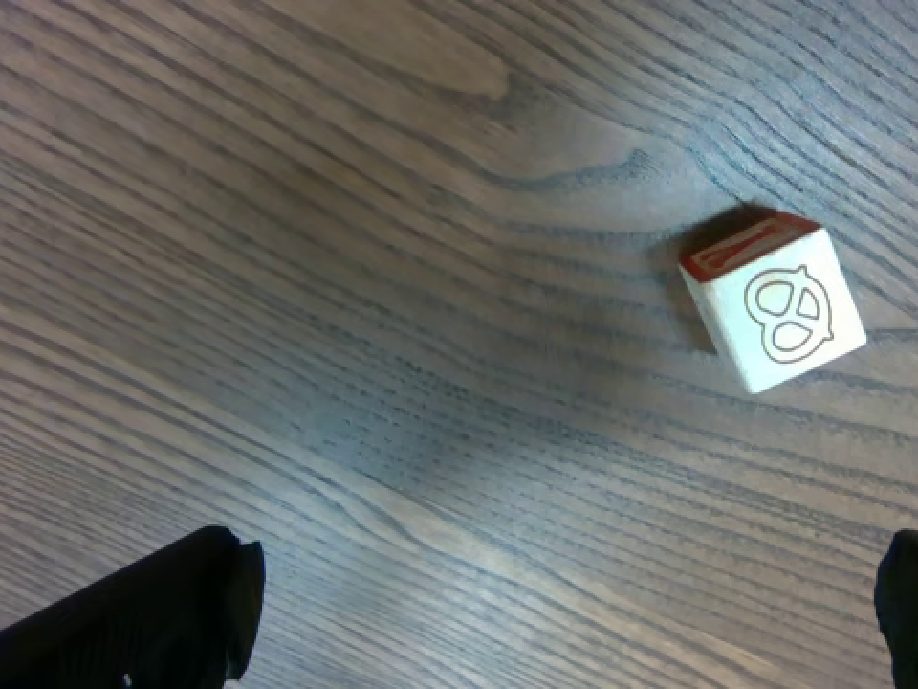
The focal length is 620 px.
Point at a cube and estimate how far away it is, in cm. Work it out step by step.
Position in the image: (764, 278)
Edges: (745, 230), (807, 370)
Apparent size = √((807 − 745)² + (370 − 230)²) = 153 px
Physical size ≈ 3.7 cm
Distance = focal length × physical size / apparent size = 620 × 3.7 / 153 = 15.0 cm
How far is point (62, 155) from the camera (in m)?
0.160
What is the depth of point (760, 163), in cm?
16.0
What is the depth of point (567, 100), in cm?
15.6
